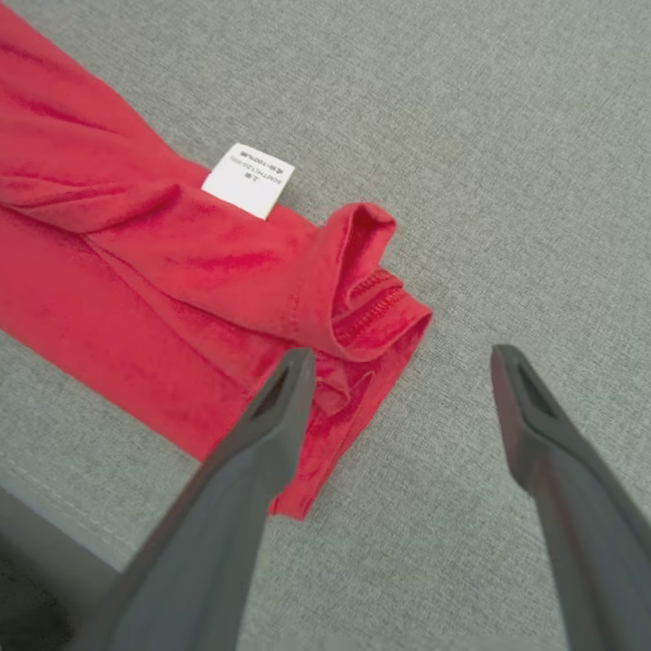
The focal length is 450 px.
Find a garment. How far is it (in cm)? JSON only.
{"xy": [33, 180], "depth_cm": 16.5}
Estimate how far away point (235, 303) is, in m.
0.157
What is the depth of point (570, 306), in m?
0.206
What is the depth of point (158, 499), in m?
0.180
